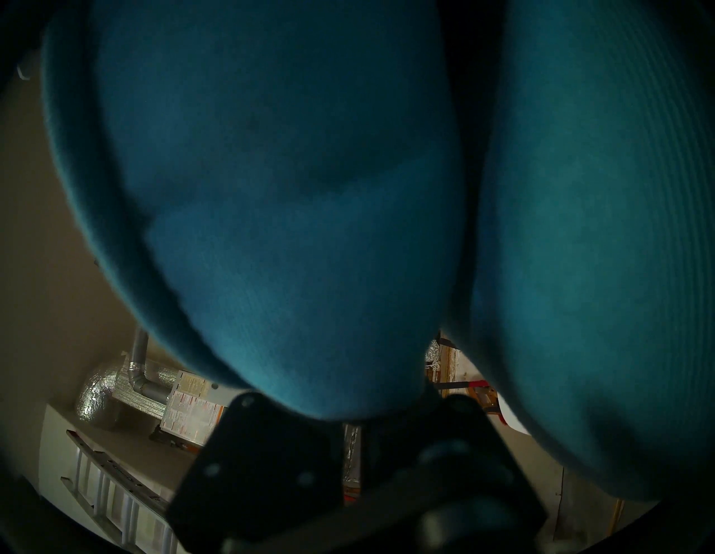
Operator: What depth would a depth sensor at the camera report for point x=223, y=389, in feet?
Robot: About 4.5ft
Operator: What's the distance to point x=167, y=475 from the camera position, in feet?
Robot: About 4.1ft
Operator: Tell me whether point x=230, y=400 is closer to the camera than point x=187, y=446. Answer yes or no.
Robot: Yes
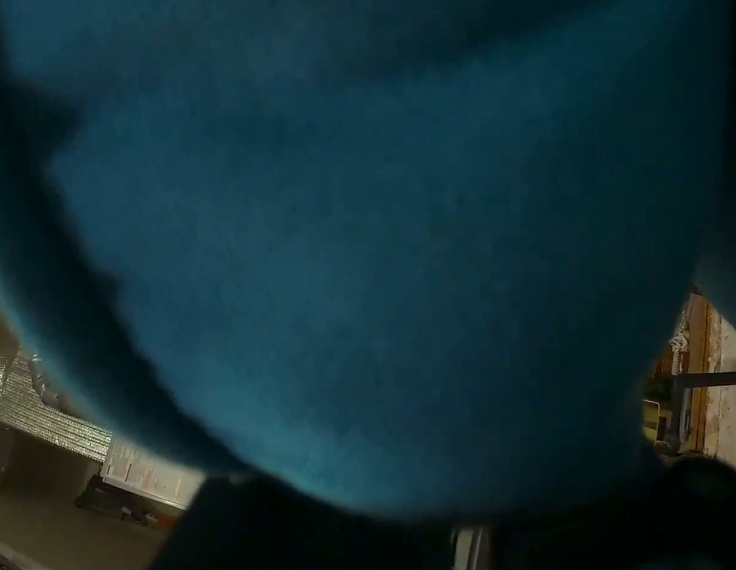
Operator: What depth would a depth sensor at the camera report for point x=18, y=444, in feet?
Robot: About 7.4ft
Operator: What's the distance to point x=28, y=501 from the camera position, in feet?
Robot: About 7.2ft
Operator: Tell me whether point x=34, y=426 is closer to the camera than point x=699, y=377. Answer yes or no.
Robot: No
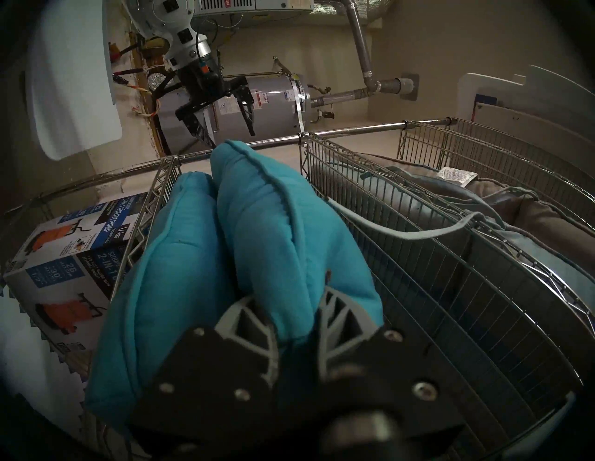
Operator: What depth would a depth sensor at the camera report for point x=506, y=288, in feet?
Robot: About 0.7ft
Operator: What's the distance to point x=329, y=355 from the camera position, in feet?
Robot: About 0.2ft
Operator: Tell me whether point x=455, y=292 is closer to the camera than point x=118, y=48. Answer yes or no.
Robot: Yes
